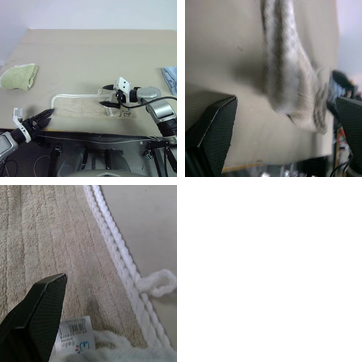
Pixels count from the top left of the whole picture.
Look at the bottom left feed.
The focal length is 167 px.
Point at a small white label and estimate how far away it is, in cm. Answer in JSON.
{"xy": [75, 334], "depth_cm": 10.4}
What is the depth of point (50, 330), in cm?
7.4
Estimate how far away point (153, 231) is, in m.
0.187
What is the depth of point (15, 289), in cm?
12.5
